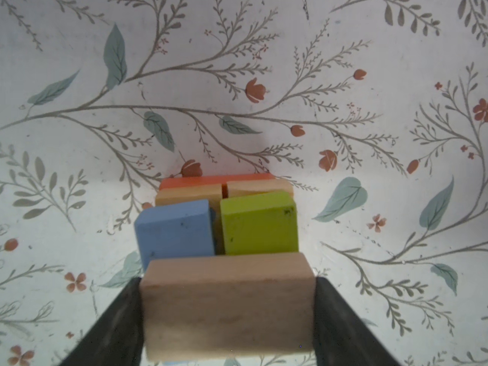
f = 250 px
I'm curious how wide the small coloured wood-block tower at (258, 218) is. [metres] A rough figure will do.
roughly 0.03 metres
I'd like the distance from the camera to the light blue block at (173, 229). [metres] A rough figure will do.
roughly 0.10 metres
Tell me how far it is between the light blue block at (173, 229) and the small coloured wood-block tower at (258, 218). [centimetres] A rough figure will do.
roughly 3 centimetres
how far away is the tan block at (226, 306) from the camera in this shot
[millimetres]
roughly 87 millimetres
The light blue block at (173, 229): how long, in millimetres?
roughly 29 millimetres
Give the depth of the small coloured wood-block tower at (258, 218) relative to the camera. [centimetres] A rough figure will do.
roughly 10 centimetres
